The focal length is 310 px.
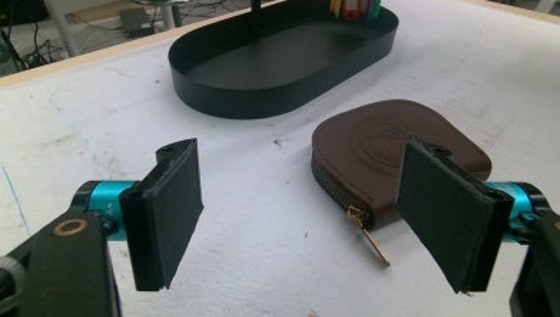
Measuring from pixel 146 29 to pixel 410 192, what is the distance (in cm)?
219.8

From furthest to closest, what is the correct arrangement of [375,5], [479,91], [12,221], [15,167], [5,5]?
[5,5] > [375,5] > [479,91] > [15,167] > [12,221]

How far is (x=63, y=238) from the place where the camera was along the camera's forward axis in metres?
0.063

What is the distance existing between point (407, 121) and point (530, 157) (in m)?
0.107

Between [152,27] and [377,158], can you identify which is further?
[152,27]

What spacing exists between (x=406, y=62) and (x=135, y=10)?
2.218 meters

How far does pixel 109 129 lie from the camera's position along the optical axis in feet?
0.856

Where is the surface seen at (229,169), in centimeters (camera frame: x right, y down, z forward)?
(-3.7, 0.8, 22.9)

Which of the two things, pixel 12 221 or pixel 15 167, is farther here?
pixel 15 167

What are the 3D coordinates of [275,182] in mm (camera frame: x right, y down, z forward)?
(-3, 17, 220)

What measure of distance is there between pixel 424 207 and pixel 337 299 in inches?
3.57

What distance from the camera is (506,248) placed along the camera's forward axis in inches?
7.34

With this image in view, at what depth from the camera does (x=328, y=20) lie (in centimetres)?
44.3

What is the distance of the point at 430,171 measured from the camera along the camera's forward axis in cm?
9.1

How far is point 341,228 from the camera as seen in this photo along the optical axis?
194 mm

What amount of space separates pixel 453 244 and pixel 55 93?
0.357 metres

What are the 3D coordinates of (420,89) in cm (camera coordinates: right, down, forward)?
(14.2, -7.0, 31.7)

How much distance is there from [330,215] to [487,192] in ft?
0.434

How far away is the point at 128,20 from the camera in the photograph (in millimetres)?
1963

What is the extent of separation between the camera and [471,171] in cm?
20.1

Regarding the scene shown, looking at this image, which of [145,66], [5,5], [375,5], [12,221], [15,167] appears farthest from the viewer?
[5,5]

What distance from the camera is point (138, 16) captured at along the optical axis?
2003 mm

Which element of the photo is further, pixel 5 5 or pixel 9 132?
pixel 5 5
